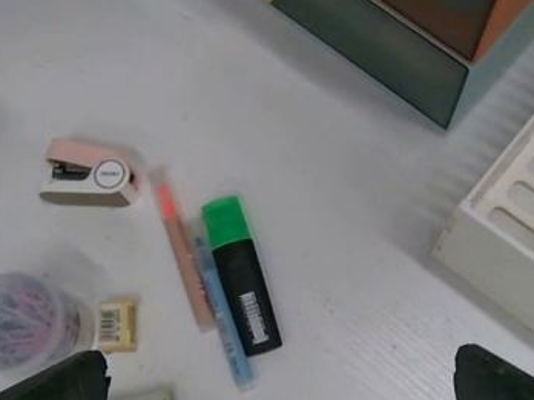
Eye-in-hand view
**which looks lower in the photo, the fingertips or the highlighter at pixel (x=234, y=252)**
The fingertips are lower in the photo.

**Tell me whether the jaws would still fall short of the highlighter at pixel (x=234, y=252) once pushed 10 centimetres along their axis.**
yes

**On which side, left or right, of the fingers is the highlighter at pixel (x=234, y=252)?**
Left!

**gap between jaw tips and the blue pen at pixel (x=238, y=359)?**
It measures 23.4 centimetres.

